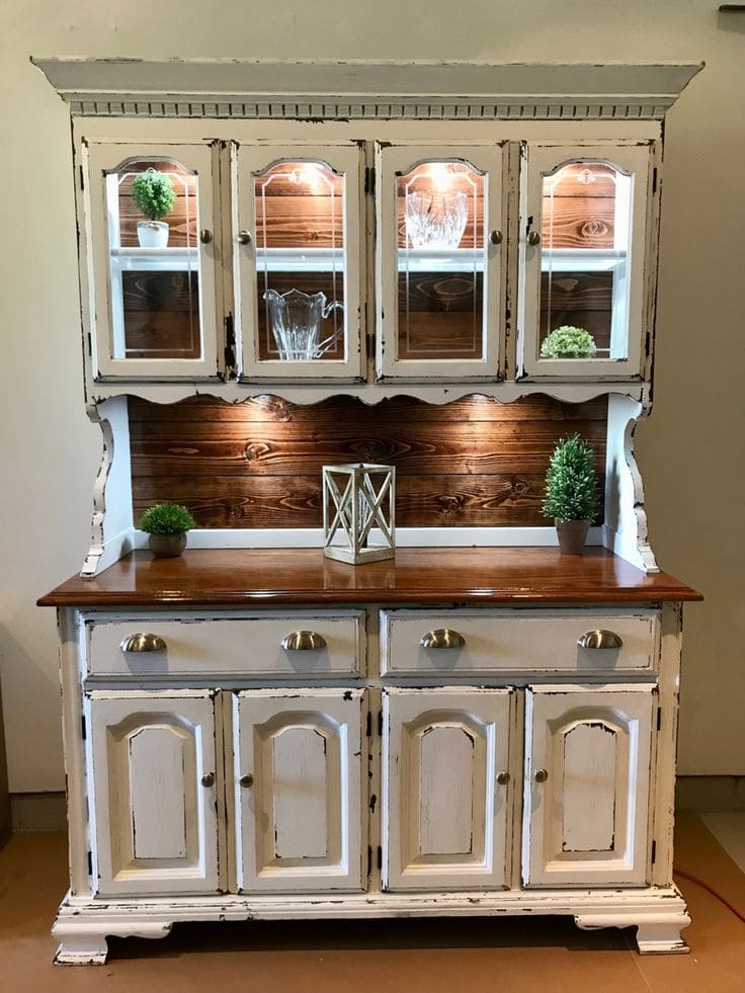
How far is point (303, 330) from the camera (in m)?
1.855
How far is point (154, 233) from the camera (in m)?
1.807
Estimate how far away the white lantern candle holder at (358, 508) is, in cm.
195.7
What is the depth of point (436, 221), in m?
1.820
